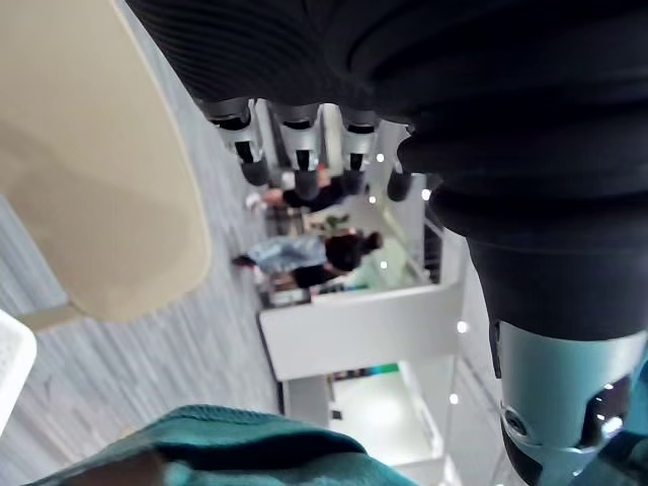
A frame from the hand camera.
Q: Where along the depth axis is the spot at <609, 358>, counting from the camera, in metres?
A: Around 0.06 m.
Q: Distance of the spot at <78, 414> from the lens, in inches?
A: The depth is 40 in.
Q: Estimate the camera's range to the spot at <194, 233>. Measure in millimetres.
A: 425 mm or so.
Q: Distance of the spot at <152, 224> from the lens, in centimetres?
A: Roughly 39 cm.
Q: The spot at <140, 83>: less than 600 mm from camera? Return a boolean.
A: true
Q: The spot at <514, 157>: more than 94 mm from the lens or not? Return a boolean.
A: false
